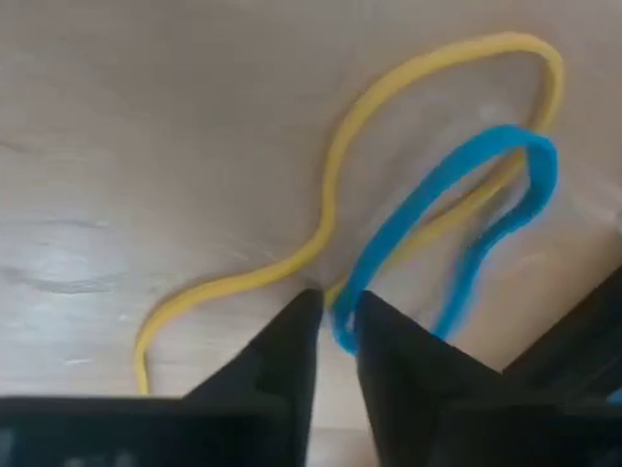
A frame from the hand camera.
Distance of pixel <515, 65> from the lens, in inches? 2.9in or so.
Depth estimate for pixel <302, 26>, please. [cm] I'd estimate 6.0cm.
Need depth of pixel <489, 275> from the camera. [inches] The depth is 4.3in.
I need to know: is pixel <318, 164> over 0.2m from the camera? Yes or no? No.
